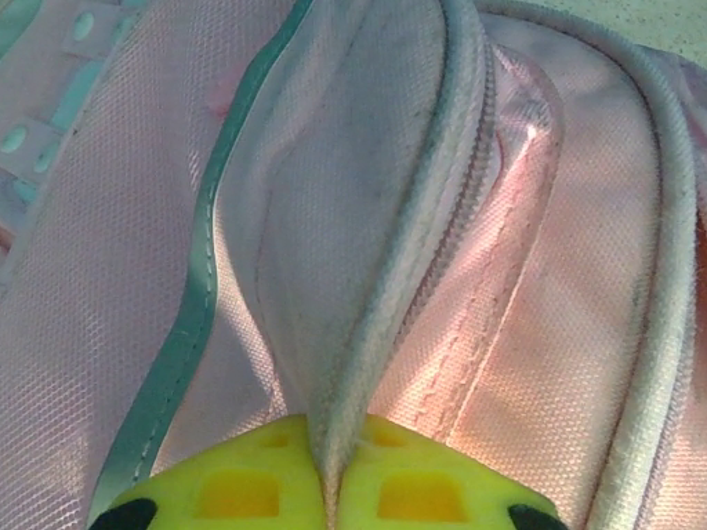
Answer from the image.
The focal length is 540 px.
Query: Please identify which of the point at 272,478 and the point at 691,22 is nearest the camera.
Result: The point at 272,478
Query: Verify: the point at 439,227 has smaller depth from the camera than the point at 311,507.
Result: No
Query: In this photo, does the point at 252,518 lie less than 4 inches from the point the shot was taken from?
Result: Yes
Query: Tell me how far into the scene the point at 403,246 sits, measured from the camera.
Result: Approximately 3.3 inches
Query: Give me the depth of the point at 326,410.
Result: Approximately 3.1 inches
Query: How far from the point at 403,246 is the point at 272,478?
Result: Approximately 1.5 inches
